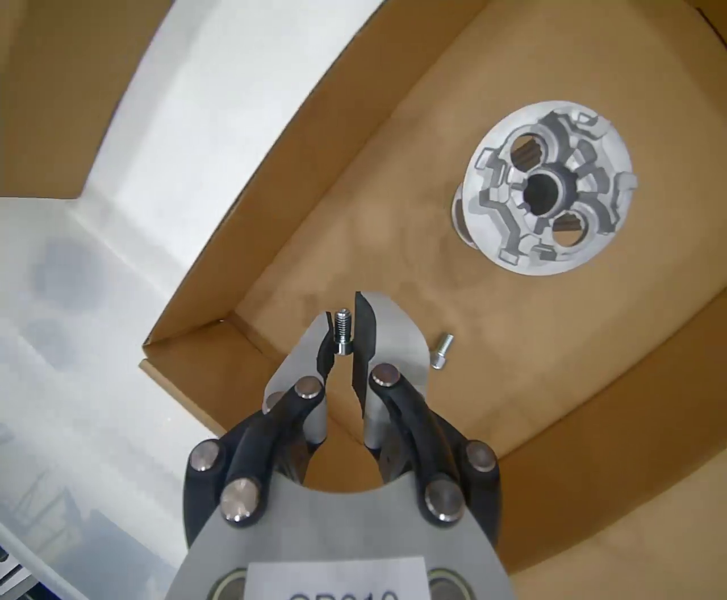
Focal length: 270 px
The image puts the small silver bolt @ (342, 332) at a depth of twelve centimetres.
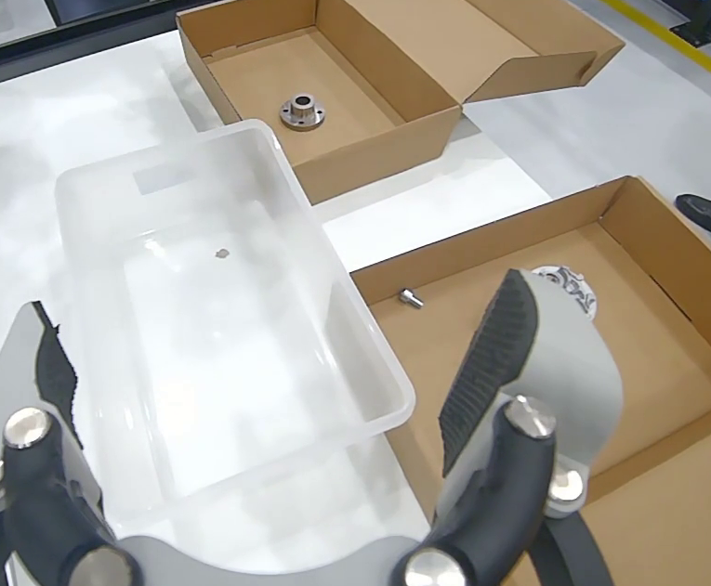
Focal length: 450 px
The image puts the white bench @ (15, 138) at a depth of forty-seven centimetres.
